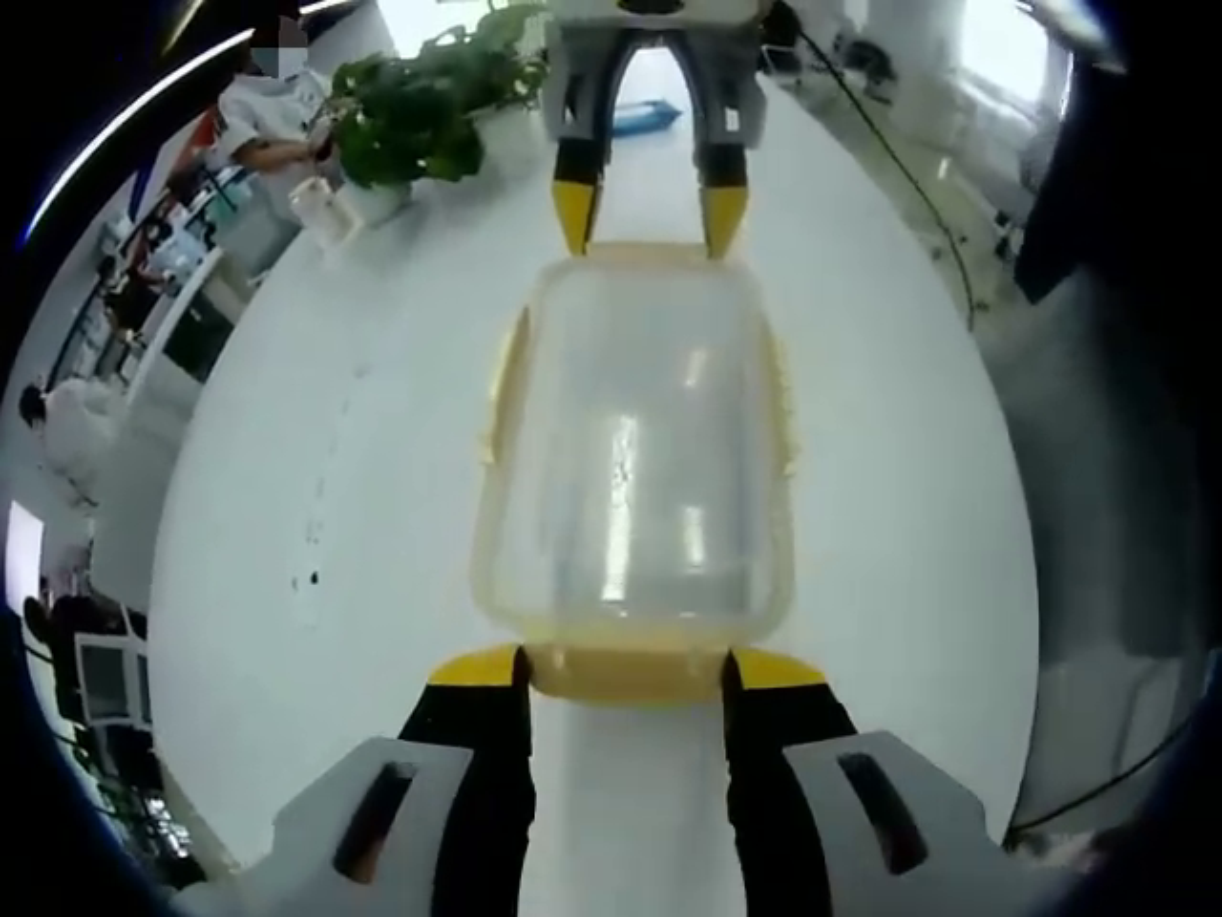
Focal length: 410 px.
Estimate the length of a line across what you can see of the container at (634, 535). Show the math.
Real size ≈ 15.4 cm
Edges: (487, 470), (787, 470)
Apparent size = 787 − 487 = 300 px
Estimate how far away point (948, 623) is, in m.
0.18
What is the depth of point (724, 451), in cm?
19.9
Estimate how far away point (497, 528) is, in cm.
18.9
